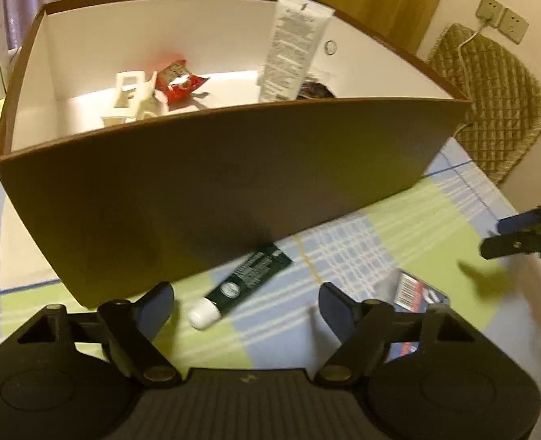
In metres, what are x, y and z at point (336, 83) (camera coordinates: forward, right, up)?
(0.365, 0.090, 0.180)

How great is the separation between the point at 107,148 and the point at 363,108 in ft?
0.378

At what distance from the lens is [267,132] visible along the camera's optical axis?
0.115 meters

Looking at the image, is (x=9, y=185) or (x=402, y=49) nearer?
(x=9, y=185)

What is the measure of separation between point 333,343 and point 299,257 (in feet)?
0.219

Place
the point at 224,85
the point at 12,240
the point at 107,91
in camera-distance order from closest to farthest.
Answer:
1. the point at 12,240
2. the point at 107,91
3. the point at 224,85

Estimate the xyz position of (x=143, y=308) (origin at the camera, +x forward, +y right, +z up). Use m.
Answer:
(0.103, -0.048, -0.034)

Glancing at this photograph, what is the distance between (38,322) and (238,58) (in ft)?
1.186

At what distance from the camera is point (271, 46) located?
0.214m

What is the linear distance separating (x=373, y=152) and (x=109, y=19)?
271mm

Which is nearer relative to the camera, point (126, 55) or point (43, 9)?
point (43, 9)

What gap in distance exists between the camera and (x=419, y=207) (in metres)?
0.292

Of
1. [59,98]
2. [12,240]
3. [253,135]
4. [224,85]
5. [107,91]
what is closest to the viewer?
[253,135]

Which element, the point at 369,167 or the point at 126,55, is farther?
the point at 126,55

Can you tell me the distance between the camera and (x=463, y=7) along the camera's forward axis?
0.613 metres

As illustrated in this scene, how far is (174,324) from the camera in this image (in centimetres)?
16.3

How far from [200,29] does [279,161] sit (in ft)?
0.816

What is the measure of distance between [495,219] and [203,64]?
43.2cm

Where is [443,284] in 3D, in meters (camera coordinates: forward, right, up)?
(0.234, 0.156, -0.058)

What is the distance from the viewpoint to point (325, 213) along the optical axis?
0.222 meters

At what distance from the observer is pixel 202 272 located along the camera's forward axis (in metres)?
0.189

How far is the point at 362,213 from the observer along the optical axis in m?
0.261

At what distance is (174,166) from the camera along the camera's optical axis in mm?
103
